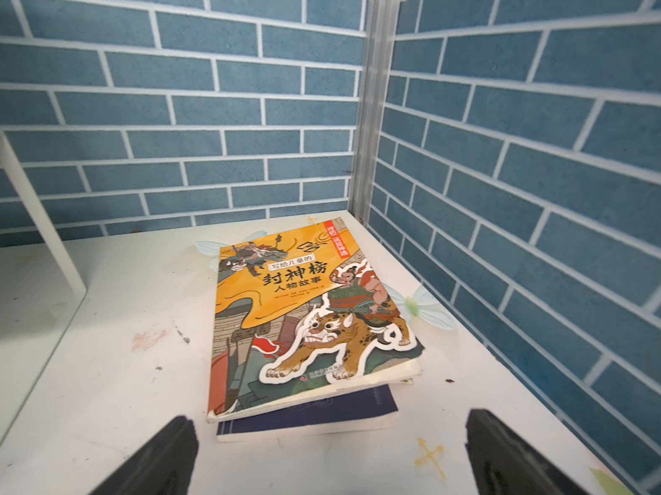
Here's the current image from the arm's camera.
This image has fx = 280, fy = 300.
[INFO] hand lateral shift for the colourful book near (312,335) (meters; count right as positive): -0.011
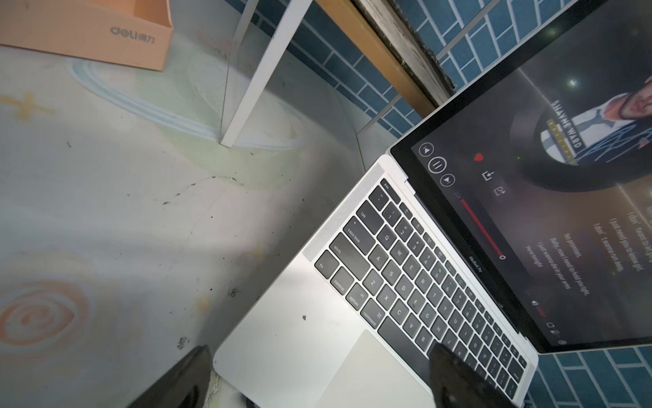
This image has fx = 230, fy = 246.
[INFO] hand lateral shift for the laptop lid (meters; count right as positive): 0.172
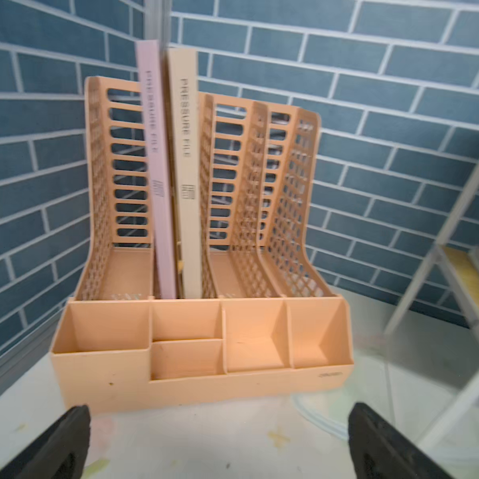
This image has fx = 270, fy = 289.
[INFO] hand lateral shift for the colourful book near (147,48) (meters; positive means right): -0.052
